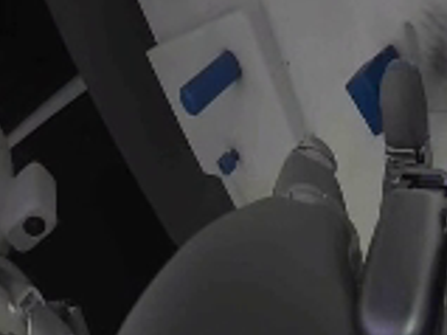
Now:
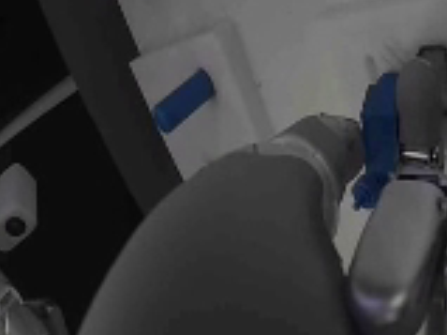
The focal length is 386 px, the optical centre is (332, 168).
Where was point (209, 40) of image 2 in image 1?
[236, 20]
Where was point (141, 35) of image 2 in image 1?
[159, 23]
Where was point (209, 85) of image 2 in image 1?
[235, 66]
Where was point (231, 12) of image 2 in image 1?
out of view
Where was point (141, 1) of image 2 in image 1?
out of view
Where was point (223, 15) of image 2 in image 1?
out of view
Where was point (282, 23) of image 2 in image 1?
out of view
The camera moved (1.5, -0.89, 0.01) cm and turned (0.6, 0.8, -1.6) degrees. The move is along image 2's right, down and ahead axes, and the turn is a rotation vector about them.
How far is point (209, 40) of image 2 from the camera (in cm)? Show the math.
Match in image 1: (236, 20)
Lens distortion: too large to triangulate
Depth ≈ 21.0 cm
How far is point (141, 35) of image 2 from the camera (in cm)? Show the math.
Match in image 1: (159, 23)
Lens distortion: too large to triangulate
Depth ≈ 29.2 cm
